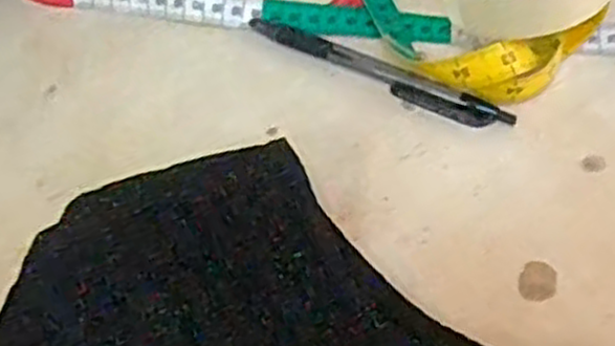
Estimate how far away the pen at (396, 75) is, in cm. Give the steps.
Edge pixels: (248, 24), (510, 125)
Real size across the view ≈ 14.1 cm
Size in the image = √((510 - 248)² + (125 - 24)²) = 281 px
Focal length ≈ 820 px
Distance = focal length × real size / size in the image = 820 × 14.1 / 281 = 41.1 cm
